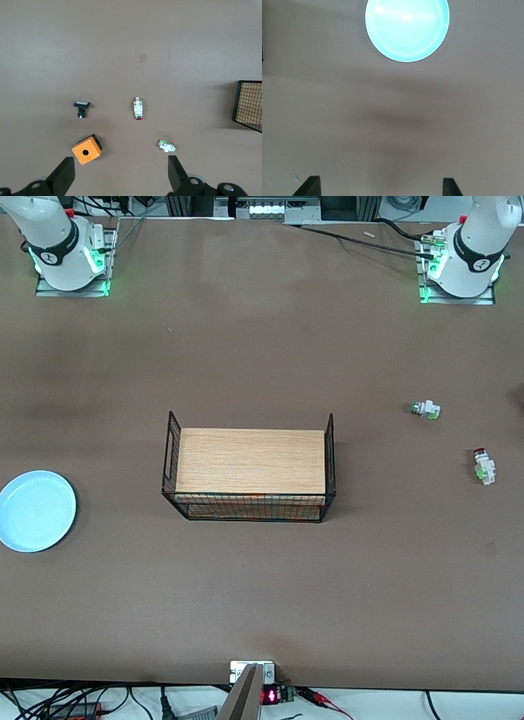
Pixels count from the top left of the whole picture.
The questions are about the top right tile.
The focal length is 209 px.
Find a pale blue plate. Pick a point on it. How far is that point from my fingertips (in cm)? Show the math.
Where the fingertips would meet: at (383, 182), depth ≈ 16.4 cm
Pale blue plate: at (407, 18), depth ≈ 46.9 cm
Forward = object depth - fingertip depth = 46.9 - 16.4 = 30.5 cm
Right of the fingertips ≈ 3.4 cm
Down from the fingertips ≈ -26.2 cm
Straight-line distance = √(forward² + right² + down²) = √(30.5² + 3.4² + (-26.2)²) = 40.4 cm
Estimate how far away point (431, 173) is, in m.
0.601
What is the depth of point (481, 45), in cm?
48.8
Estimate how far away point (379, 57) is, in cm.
49.9
